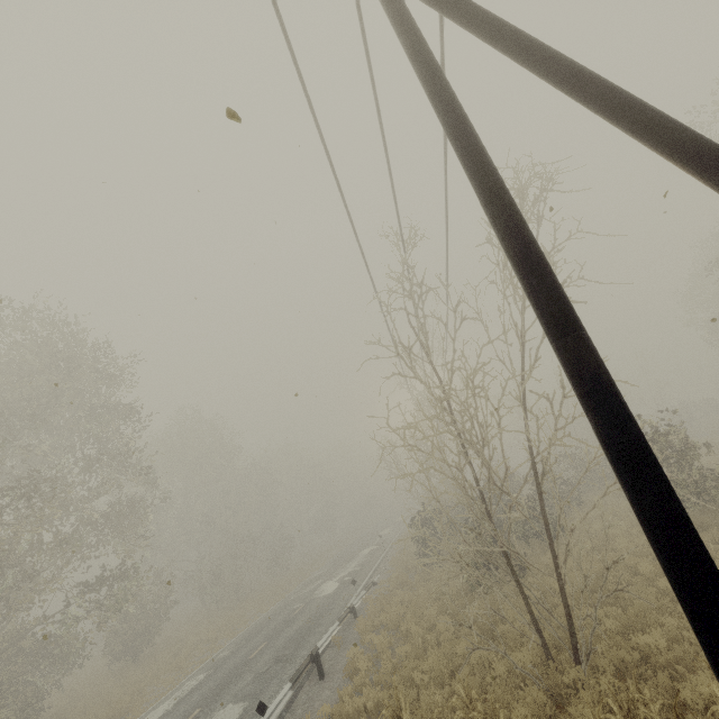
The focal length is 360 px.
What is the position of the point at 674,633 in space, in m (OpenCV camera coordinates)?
(6.86, 5.96, 7.83)

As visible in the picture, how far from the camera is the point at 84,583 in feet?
52.1

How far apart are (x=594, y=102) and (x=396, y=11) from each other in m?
2.42

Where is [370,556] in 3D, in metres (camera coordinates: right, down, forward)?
(0.89, 16.46, 30.02)

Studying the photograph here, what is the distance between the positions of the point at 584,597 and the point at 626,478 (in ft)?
35.4

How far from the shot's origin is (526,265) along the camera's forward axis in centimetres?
283

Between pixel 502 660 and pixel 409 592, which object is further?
pixel 409 592

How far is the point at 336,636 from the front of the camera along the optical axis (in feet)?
49.4

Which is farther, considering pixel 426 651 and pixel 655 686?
pixel 426 651

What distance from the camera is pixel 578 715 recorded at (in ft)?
20.7

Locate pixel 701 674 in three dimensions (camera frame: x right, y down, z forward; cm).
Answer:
(586, 540, 616)

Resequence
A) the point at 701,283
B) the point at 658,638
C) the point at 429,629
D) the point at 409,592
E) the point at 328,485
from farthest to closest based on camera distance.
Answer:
the point at 328,485 > the point at 701,283 > the point at 409,592 > the point at 429,629 > the point at 658,638

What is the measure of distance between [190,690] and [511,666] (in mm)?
13284

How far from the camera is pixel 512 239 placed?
2912 mm

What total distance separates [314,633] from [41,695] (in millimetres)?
14033

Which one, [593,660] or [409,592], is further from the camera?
[409,592]

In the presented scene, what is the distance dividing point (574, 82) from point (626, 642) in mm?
10713

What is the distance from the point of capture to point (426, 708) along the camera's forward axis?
7.84m

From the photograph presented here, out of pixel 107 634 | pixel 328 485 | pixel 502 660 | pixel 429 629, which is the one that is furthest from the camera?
pixel 328 485

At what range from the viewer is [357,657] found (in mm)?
12320

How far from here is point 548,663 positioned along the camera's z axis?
771 cm
